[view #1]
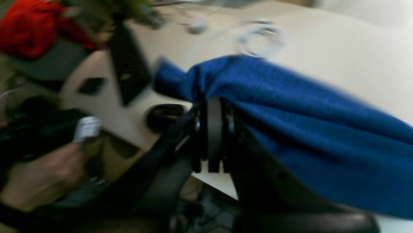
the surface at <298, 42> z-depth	35.4 cm
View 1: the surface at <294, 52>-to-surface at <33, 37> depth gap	66.8 cm
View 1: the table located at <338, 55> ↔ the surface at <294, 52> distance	7.6 cm
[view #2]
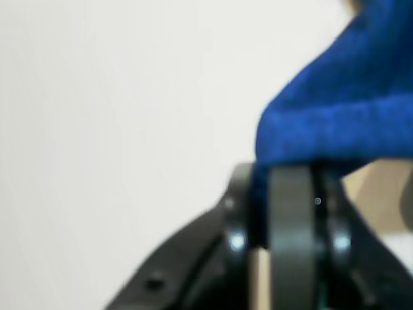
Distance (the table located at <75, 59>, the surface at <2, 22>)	7.4 cm
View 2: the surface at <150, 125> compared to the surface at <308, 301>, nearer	the surface at <308, 301>
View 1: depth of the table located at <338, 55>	30.1 cm
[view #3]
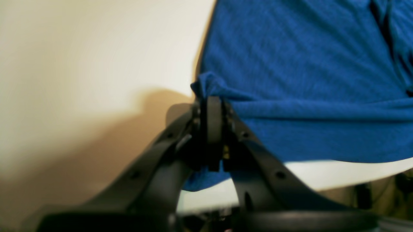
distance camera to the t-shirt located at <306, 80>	19.0 cm
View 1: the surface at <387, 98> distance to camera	23.9 cm
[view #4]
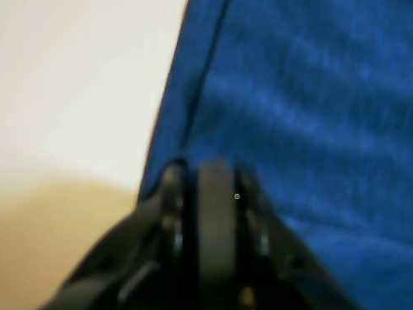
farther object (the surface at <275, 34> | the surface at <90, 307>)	the surface at <275, 34>
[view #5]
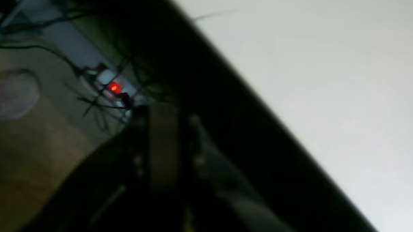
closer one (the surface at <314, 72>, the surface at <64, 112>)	the surface at <314, 72>
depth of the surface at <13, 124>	79.4 cm
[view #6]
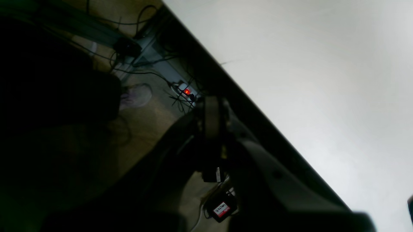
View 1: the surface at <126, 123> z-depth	47.8 cm
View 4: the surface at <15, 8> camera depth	18.9 cm
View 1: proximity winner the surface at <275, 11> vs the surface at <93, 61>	the surface at <275, 11>
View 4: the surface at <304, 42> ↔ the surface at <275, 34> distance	1.2 cm
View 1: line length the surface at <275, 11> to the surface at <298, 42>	12.8 cm
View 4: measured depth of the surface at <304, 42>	18.0 cm
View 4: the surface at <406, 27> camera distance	18.3 cm
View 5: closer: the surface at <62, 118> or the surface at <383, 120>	the surface at <383, 120>
